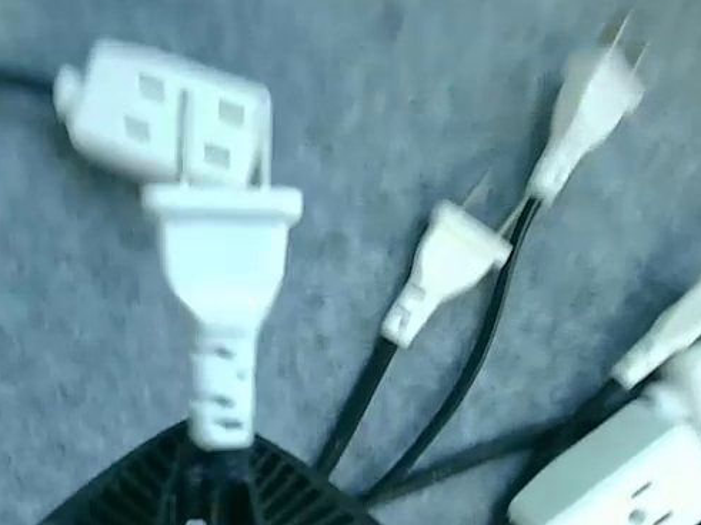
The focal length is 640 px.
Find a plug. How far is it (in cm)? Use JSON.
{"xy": [222, 233], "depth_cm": 10.8}
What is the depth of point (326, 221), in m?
0.183
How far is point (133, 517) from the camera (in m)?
0.099
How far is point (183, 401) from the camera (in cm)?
18.2
